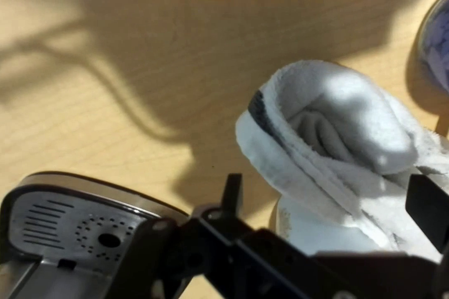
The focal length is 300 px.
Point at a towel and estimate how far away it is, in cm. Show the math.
Position in the image: (335, 143)
Edge pixels: (318, 215), (402, 104)
Apparent size = √((402 - 318)² + (215 - 104)²) = 139 px
Actual size ≈ 9.1 cm
Distance = focal length · actual size / apparent size = 300 · 9.1 / 139 = 19.6 cm
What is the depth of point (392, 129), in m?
0.185
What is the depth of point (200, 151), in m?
0.245
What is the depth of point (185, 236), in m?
0.111
